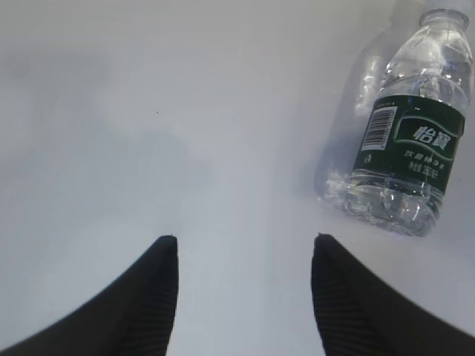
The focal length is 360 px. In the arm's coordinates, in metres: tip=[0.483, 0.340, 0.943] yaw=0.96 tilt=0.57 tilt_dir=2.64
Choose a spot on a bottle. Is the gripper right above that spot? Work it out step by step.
Bottle: pixel (398, 178)
Where the gripper would land: (255, 248)
Error right in the image ≈ 0.091 m
Error up in the image ≈ 0.046 m
Image right, in the arm's axes = (cos(yaw), sin(yaw)) = (cos(0.96), sin(0.96)) = (0.574, 0.819)
Image up, in the arm's axes = (-sin(yaw), cos(yaw)) = (-0.819, 0.574)
Move = error right * image right + error up * image up = 0.091 * (0.574, 0.819) + 0.046 * (-0.819, 0.574) = (0.015, 0.101) m
Target = tip + move = (0.483, 0.340) + (0.015, 0.101) = (0.498, 0.441) m
Length of the move = sqrt(0.015^2 + 0.101^2) = 0.102 m
Lined up (within 0.02 m)? 0.102 >= 0.02, so no
